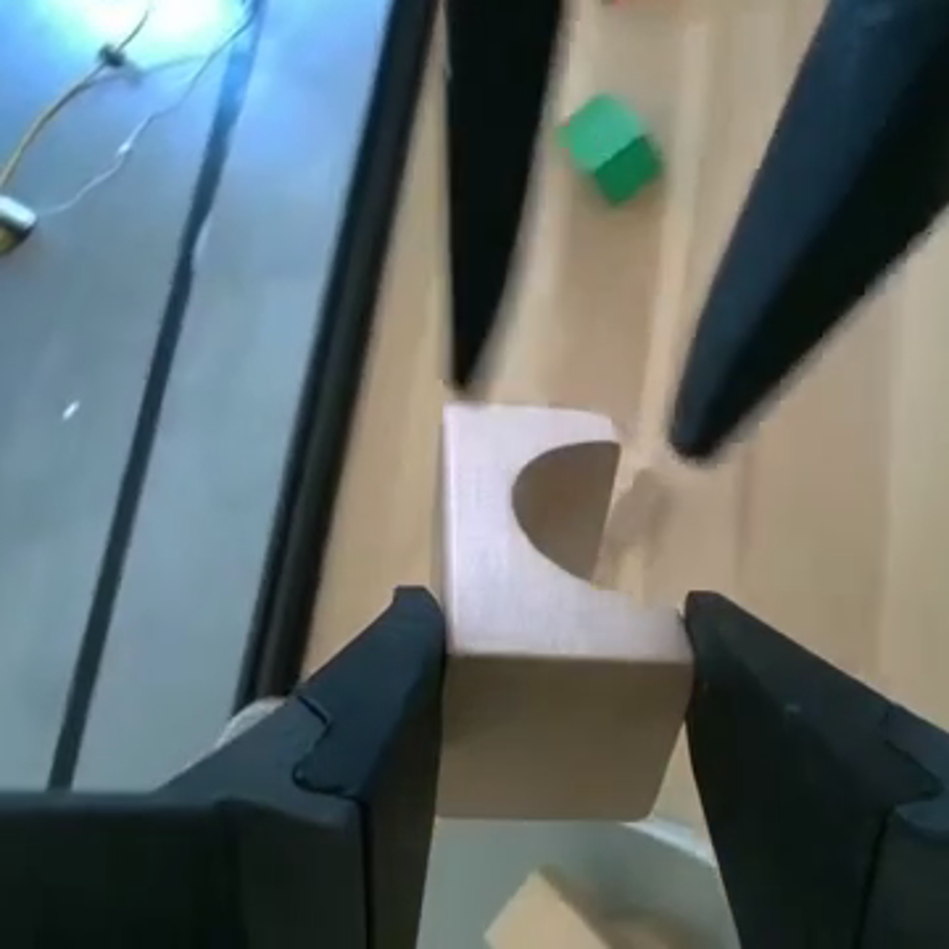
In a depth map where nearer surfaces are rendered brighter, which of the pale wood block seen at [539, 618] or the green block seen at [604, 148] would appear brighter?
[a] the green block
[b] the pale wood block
b
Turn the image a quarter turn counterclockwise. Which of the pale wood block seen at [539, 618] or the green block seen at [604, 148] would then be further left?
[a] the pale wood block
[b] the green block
b
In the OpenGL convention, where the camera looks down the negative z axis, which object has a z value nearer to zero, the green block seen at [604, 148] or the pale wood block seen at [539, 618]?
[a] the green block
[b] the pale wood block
b
